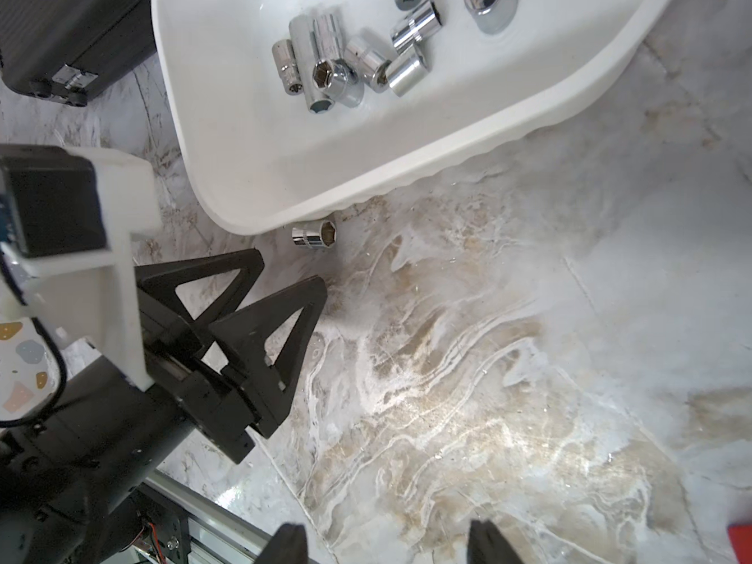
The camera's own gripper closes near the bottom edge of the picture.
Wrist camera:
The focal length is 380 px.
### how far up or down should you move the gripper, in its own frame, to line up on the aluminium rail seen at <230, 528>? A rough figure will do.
Down: 26 centimetres.

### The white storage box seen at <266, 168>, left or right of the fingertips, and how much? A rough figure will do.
Left: 9 centimetres.

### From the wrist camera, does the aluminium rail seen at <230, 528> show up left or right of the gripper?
Left.

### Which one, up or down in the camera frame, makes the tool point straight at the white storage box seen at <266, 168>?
Up.

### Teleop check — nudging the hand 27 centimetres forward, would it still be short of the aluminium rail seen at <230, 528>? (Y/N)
N.

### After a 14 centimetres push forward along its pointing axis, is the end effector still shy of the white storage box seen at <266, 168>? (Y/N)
Y.

